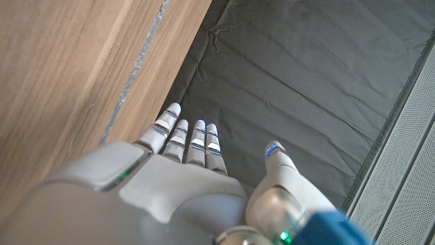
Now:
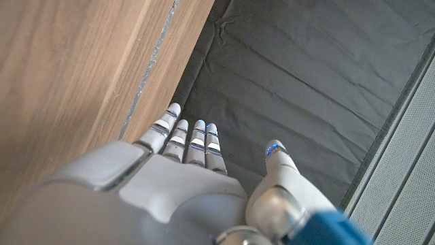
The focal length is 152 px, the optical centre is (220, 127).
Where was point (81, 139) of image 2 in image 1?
[41, 157]
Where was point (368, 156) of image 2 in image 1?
[363, 168]
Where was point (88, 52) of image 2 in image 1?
[46, 55]
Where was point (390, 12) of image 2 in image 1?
[381, 26]
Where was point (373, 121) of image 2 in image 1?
[367, 133]
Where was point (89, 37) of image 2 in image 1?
[46, 39]
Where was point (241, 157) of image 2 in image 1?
[234, 168]
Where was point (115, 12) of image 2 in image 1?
[83, 11]
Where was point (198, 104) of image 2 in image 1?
[190, 112]
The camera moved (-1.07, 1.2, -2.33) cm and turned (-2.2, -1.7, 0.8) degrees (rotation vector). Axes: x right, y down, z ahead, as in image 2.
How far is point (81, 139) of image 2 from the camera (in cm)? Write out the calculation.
Same point in image 1: (41, 157)
Lens distortion: small
With the camera's turn undone = (41, 157) rotated by (2.2, 1.7, -0.8) degrees = (53, 152)
Parallax in x = 53 - 81 = -28 px
Pixels from centre = 53 - 220 = -167 px
Depth = (focal length * move right - pixels from centre * move ahead) / parallax = (152 * (-1.07) - (-167) * (-2.33)) / (-28) = (-162.64 - 389.11) / (-28) = -551.75 / (-28) = 19.7 cm
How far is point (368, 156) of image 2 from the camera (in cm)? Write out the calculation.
Same point in image 1: (363, 168)
Lens distortion: small
With the camera's turn undone = (363, 168) rotated by (2.2, 1.7, -0.8) degrees = (371, 161)
Parallax in y = 161 - 156 = 5 px, too small to triangulate
Estimated depth: about 62.3 cm
